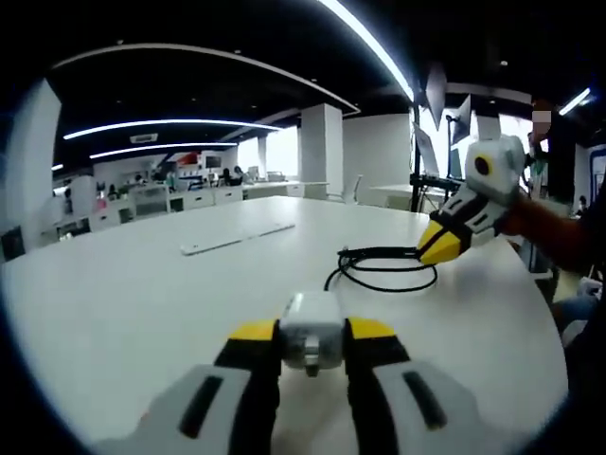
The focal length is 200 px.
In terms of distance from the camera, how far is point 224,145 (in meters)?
6.422

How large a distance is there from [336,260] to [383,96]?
475.6 centimetres

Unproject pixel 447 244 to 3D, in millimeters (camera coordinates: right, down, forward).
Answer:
(145, 17, 171)

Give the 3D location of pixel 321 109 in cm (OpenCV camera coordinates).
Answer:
(32.1, -270.6, 402.4)

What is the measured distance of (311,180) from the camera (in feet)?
15.121

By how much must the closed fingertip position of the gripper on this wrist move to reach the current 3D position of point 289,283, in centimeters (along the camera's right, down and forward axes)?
(-2.1, 2.2, 12.7)

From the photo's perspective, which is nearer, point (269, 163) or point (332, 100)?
point (332, 100)

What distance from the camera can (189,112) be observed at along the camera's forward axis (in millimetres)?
3528

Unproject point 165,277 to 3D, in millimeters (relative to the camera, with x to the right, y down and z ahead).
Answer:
(-219, 77, 245)

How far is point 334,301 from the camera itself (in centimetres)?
11.2

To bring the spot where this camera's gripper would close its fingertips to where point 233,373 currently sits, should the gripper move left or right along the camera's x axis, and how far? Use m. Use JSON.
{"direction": "left", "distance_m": 0.024}

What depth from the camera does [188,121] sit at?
12.629ft

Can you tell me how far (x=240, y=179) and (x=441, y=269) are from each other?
333.1 cm

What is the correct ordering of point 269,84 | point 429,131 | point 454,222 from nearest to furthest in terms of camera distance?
point 454,222, point 269,84, point 429,131

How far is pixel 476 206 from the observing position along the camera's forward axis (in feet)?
0.580

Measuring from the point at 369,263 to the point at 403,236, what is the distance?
0.182m

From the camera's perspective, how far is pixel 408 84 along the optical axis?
2438 mm

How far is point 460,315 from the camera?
15.5 centimetres

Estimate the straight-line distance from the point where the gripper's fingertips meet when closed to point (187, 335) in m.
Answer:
0.125

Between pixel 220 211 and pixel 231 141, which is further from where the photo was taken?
pixel 231 141

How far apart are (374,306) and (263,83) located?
406.5 centimetres

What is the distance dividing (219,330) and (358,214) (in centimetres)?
59.3

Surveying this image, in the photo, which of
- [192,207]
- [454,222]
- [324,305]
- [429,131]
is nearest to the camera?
[324,305]

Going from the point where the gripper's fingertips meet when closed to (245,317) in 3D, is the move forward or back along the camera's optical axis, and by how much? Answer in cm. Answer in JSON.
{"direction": "forward", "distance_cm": 5.9}

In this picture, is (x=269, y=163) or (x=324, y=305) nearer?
(x=324, y=305)

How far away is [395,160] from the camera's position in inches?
172.65

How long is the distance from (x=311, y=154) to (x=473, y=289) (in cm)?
462.8
